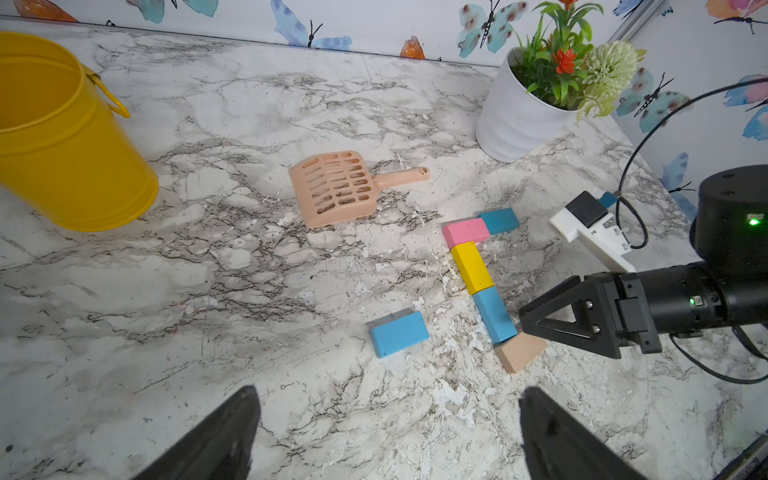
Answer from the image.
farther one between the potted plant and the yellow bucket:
potted plant
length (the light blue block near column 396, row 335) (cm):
5.8
